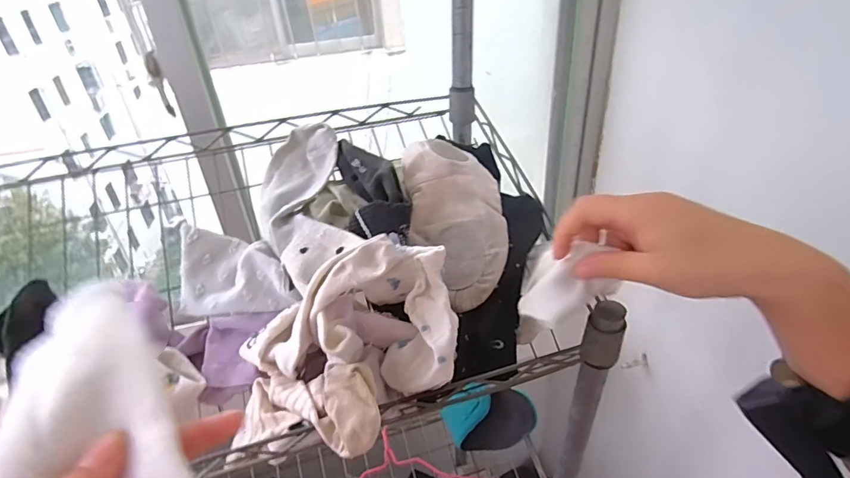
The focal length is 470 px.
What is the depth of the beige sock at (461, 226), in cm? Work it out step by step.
Edge pixels: (434, 139), (472, 309)
True size ≈ 17.8 cm
Size in the image = √((472 − 434)² + (309 − 139)²) = 174 px
Depth = focal length × true size ÷ size in the image = 470 × 17.8 ÷ 174 = 48.1 cm
